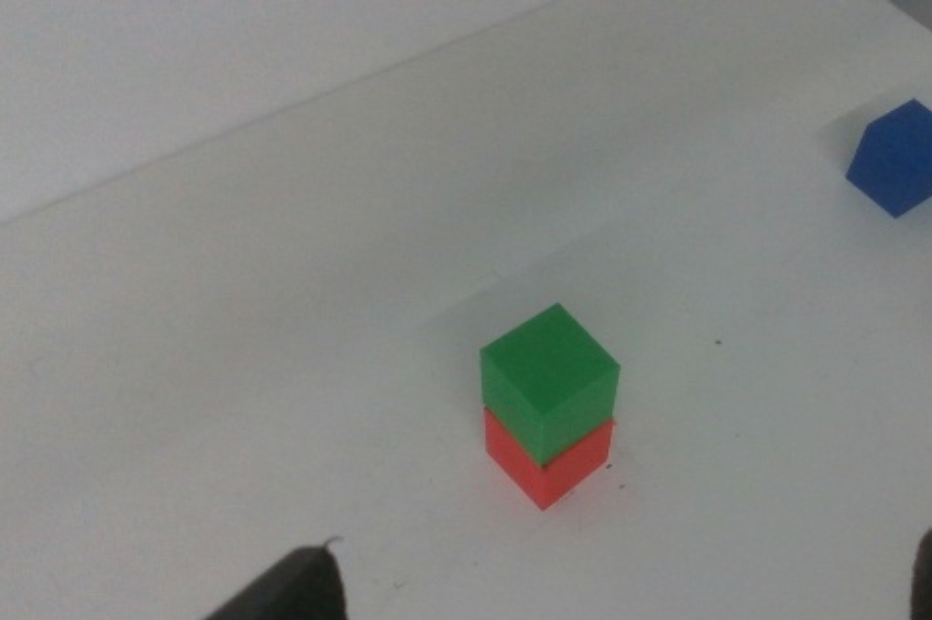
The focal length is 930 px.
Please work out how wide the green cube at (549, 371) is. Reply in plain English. I'd say 2.5 inches.
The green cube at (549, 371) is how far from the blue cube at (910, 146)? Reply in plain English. It comes to 13.3 inches.
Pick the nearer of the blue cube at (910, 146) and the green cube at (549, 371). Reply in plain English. The green cube is the nearer one.
